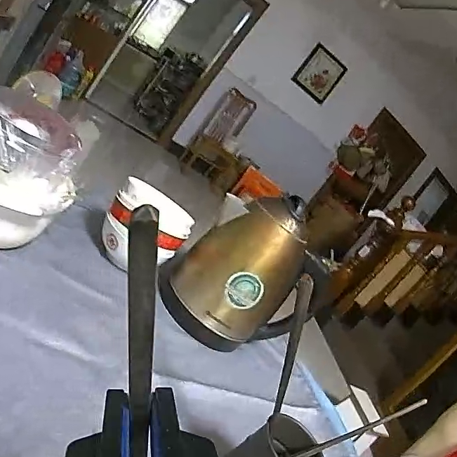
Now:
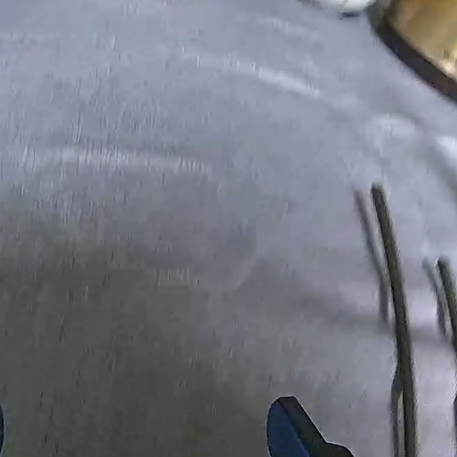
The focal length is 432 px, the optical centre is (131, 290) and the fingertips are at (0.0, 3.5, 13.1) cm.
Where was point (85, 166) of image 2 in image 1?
out of view
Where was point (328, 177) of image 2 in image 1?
[79, 423]
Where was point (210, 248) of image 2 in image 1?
out of view
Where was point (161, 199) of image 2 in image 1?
out of view
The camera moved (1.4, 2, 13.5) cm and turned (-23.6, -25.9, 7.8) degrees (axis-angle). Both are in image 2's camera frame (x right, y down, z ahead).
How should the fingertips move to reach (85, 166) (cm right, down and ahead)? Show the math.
Match in image 1: out of view, so can't triangulate
Depth by eye ≈ 19.4 cm
Right of the camera = (x - centre x) * depth / focal length = (85 - 131) * 19.4 / 432 = -2.1 cm
Down from the camera = (y - centre y) * depth / focal length = (166 - 290) * 19.4 / 432 = -5.6 cm
Offset = (right, down, depth) - fingertips = (-2.1, -5.6, 19.4) - (0.0, 3.5, 13.1) = (-2.1, -9.1, 6.3) cm
Between the fingers? no
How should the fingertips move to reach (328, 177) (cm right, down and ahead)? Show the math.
Match in image 1: (79, 423)
Lens distortion: too large to triangulate
Depth by eye ≈ 21.8 cm
Right of the camera ≈ 11.1 cm
Down from the camera ≈ -6.3 cm
Offset = (right, down, depth) - fingertips = (11.1, -6.3, 21.8) - (0.0, 3.5, 13.1) = (11.1, -9.8, 8.7) cm
Between the fingers? no
